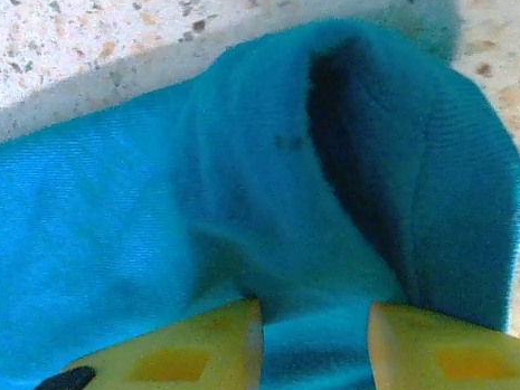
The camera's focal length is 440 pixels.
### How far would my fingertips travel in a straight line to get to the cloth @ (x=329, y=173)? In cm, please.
Looks like 3.4 cm.

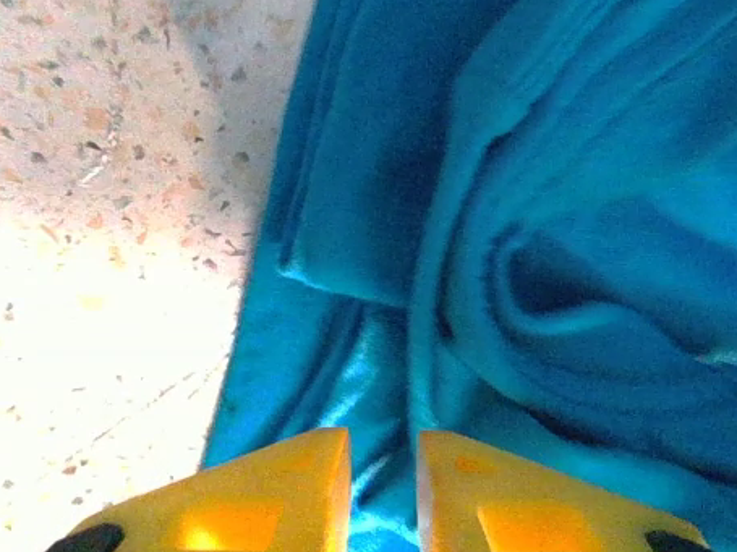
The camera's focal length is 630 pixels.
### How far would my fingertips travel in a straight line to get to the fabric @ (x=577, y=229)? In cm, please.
Looks like 5.9 cm.

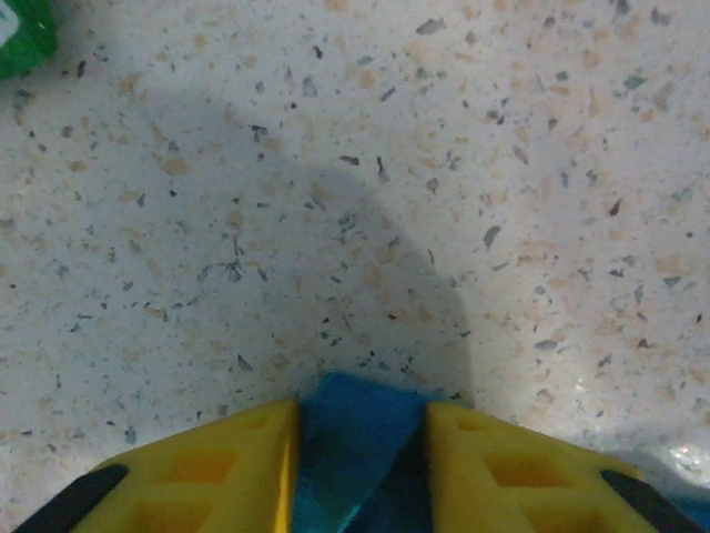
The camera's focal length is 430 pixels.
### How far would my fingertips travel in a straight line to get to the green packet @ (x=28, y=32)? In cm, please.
Looks like 9.5 cm.

